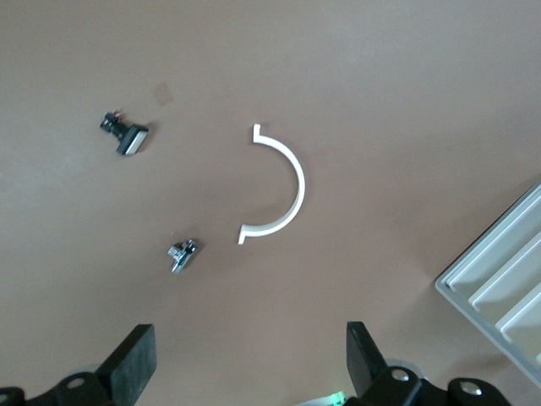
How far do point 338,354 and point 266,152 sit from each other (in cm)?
41.2

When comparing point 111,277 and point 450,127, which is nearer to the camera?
point 450,127

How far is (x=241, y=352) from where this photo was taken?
0.624 meters

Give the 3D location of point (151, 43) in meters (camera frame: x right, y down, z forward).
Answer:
(-0.178, -0.239, 0.476)

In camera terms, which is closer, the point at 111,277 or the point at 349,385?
the point at 111,277

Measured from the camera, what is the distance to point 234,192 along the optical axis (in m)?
0.539

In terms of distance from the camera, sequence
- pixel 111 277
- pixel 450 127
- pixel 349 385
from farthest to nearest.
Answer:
pixel 349 385
pixel 111 277
pixel 450 127

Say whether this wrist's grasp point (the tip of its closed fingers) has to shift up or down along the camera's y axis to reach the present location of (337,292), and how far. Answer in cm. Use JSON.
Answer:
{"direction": "down", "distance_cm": 9.3}

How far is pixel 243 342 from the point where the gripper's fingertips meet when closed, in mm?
496

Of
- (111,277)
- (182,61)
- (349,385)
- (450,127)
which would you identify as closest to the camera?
(182,61)

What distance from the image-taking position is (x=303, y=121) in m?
0.511

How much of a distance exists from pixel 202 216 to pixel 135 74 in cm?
23.9

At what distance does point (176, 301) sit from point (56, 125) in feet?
1.144

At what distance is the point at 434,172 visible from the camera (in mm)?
538

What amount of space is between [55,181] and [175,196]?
194 mm

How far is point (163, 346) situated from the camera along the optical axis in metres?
0.616

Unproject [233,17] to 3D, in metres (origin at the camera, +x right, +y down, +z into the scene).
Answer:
(-0.057, -0.273, 0.470)

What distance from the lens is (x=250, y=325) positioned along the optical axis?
1.996 feet

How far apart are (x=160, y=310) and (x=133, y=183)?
9.32 inches

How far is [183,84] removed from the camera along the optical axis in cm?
49.2

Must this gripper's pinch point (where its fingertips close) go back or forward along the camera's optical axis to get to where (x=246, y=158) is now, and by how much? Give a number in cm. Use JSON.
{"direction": "forward", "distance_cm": 36.0}

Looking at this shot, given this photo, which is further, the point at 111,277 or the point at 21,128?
the point at 111,277

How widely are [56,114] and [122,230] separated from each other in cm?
20.5

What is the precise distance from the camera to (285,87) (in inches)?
19.57

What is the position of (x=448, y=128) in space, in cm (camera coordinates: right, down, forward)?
(28.0, -12.5, 52.0)

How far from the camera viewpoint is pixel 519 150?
1.745ft

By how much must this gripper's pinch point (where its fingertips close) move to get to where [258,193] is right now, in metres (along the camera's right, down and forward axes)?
(-0.014, -0.084, 0.376)
